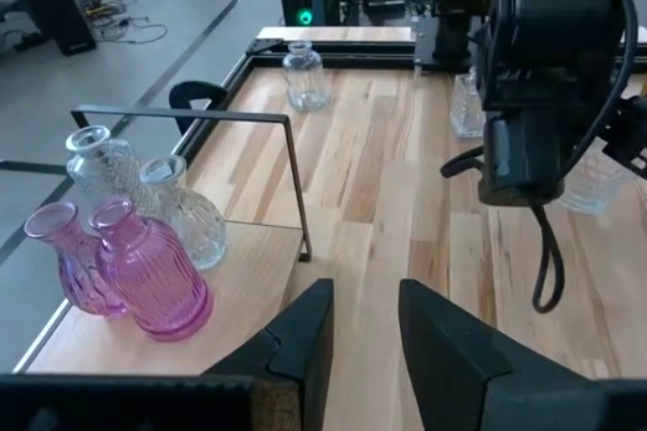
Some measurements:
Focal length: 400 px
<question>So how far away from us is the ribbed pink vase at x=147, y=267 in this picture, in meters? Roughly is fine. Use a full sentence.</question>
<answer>From where the picture was taken, the ribbed pink vase at x=147, y=267 is about 0.29 m away.</answer>
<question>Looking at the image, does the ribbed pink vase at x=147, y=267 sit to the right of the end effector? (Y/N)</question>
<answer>N</answer>
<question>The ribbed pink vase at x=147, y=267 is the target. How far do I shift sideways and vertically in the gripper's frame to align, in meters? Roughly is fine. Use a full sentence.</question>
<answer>To center the ribbed pink vase at x=147, y=267 on the tool axis, the gripper moves 0.15 m left and 0.07 m down.</answer>
